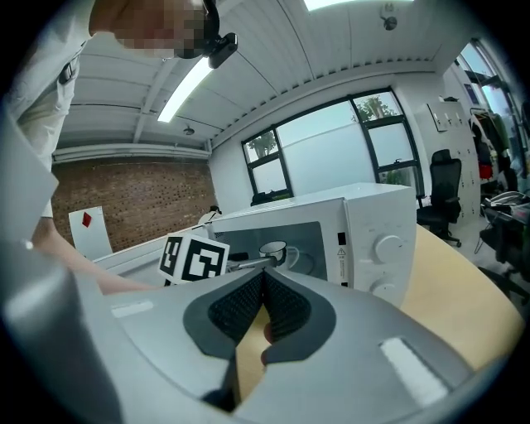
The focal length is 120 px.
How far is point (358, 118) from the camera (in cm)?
163.8
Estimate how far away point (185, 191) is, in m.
2.63
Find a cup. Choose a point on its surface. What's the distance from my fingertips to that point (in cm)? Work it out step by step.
Where the fingertips would meet: at (257, 268), depth ≈ 10.7 cm
Cup: at (287, 255), depth ≈ 31.9 cm
Ahead = object depth − fingertip depth = 31.9 − 10.7 = 21.2 cm
Right of the fingertips ≈ 6.6 cm
Down from the fingertips ≈ 6.9 cm
Straight-line distance = √(ahead² + right² + down²) = √(21.2² + 6.6² + 6.9²) = 23.3 cm
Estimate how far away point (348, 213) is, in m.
0.15
